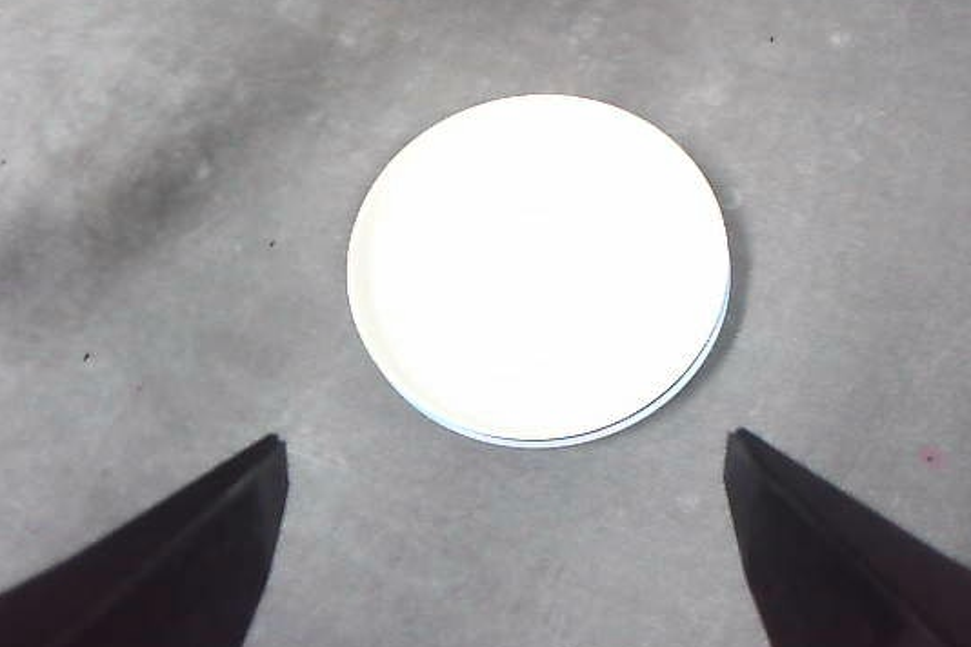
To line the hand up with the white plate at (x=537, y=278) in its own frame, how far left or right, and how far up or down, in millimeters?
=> right 18 millimeters / down 102 millimeters
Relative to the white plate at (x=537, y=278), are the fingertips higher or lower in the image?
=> lower
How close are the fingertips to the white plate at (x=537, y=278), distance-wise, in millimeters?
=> 335 millimeters
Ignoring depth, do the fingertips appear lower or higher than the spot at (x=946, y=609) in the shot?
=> higher
